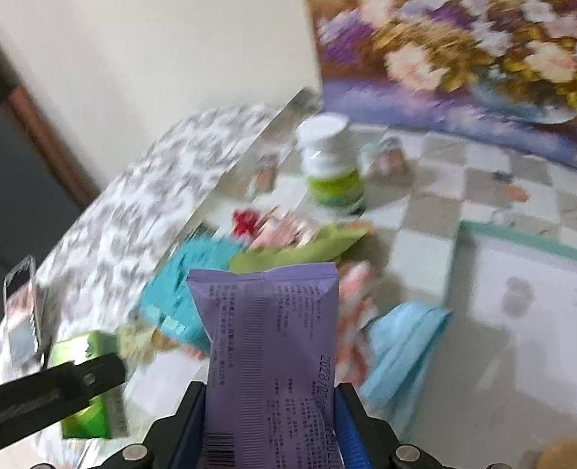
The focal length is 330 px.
**Compute the depth of the purple wipes pack in camera coordinates. Round it.**
11cm.

**What's the z-distance of the green cloth at (306, 251) from the camera? Round it.**
26cm.

**What depth does the camera see the spot at (248, 39) at? Round it.**
57cm.

**Checking: how far is the spot at (418, 261) from the spot at (46, 168)? Round it.**
147cm.

**Is a white pill bottle in the frame? Reply YES or NO.**
YES.

